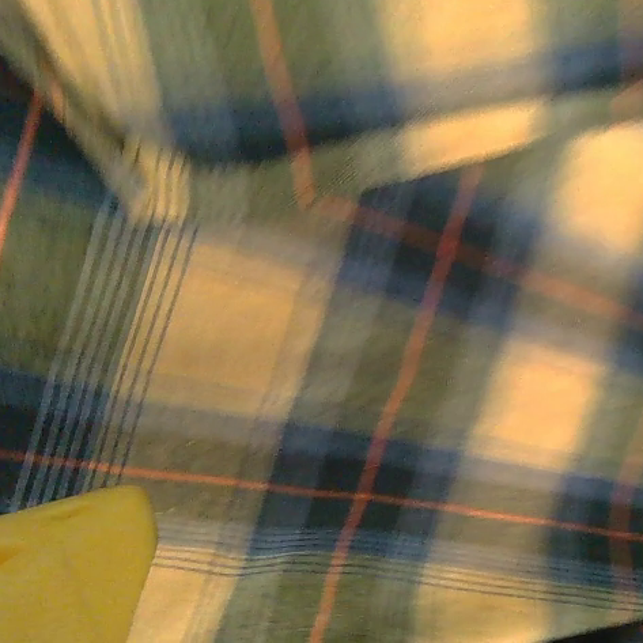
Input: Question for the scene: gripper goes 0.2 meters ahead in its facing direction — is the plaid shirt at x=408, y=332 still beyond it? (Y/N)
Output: N
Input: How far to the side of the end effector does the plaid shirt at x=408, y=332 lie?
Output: right 0.002 meters
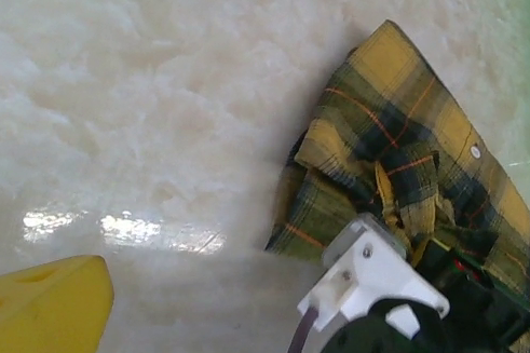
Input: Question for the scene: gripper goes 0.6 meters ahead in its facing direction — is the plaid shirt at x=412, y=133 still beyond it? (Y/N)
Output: N
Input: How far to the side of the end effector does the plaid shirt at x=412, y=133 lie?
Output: right 0.080 meters
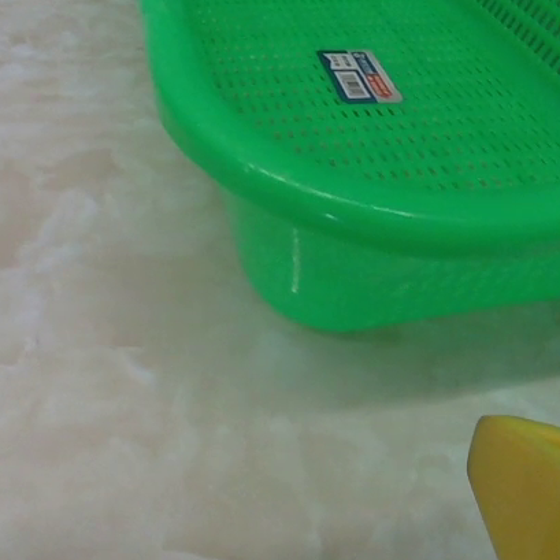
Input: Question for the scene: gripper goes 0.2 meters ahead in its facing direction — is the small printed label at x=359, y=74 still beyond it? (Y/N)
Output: Y
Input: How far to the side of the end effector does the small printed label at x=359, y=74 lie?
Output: right 0.087 meters
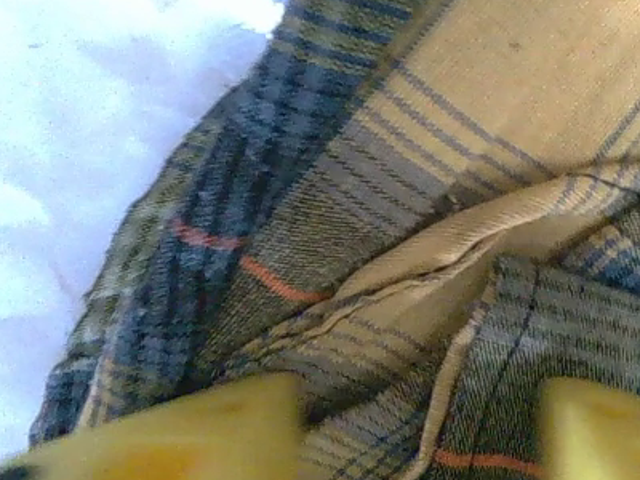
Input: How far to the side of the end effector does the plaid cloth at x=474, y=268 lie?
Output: right 0.008 meters
